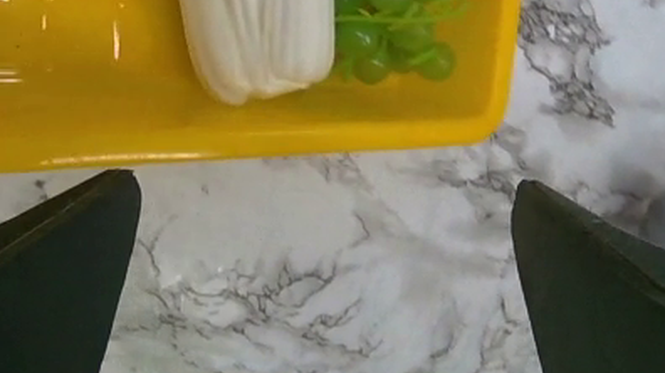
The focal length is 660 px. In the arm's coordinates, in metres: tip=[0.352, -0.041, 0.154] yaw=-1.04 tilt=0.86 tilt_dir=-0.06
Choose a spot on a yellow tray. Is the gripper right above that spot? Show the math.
Yellow tray: at (7, 131)
Where the gripper would land: (198, 134)
Offset right in the image ≈ -0.054 m
Offset up in the image ≈ 0.006 m
Image right, in the arm's axes = (cos(yaw), sin(yaw)) = (cos(-1.04), sin(-1.04)) = (0.506, -0.862)
Image up, in the arm's axes = (-sin(yaw), cos(yaw)) = (0.862, 0.506)
Move = offset right × image right + offset up × image up = -0.054 × (0.506, -0.862) + 0.006 × (0.862, 0.506) = (-0.022, 0.050) m
New position = tip + move = (0.352, -0.041) + (-0.022, 0.050) = (0.330, 0.009) m
Distance to move = √((-0.022)² + 0.050²) = 0.055 m
Lined up (within 0.02 m)? 0.055 ≥ 0.02, so no
